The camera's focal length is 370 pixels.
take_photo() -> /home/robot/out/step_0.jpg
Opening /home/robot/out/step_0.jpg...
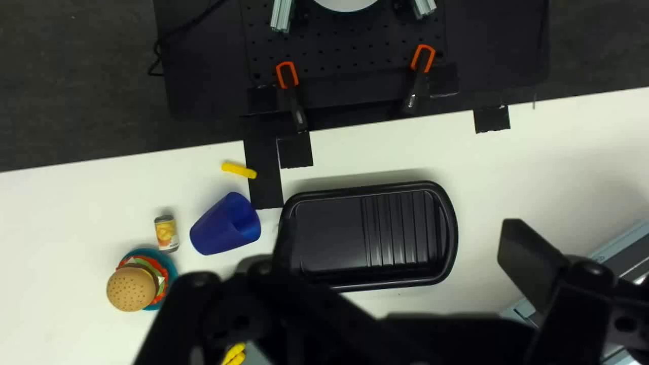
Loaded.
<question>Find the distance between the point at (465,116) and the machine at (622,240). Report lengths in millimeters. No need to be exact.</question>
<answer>273</answer>
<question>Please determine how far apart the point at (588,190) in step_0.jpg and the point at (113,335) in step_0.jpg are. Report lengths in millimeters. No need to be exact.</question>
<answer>763</answer>
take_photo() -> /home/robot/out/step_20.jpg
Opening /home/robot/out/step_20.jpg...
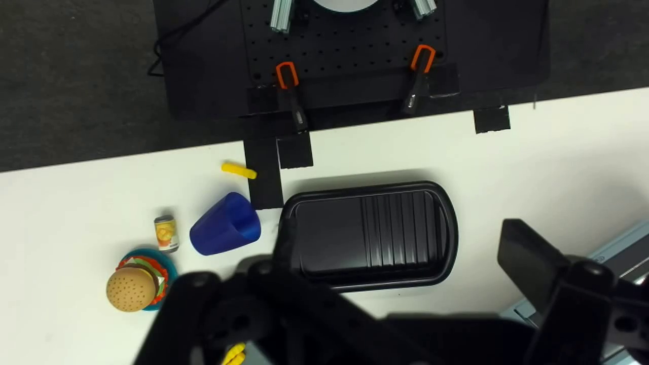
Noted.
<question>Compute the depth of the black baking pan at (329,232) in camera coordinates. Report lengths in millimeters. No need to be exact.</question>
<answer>560</answer>
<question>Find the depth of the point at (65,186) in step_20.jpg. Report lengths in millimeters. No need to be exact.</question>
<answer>585</answer>
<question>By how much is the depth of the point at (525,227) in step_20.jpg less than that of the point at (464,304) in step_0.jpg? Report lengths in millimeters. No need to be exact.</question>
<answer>421</answer>
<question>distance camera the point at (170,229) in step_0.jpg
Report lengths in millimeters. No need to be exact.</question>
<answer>567</answer>
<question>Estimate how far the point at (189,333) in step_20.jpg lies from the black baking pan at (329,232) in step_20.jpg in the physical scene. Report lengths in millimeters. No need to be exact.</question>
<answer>475</answer>
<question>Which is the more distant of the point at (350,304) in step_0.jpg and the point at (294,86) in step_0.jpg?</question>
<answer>point at (294,86) in step_0.jpg</answer>
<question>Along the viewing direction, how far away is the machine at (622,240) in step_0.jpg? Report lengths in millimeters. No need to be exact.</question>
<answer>512</answer>
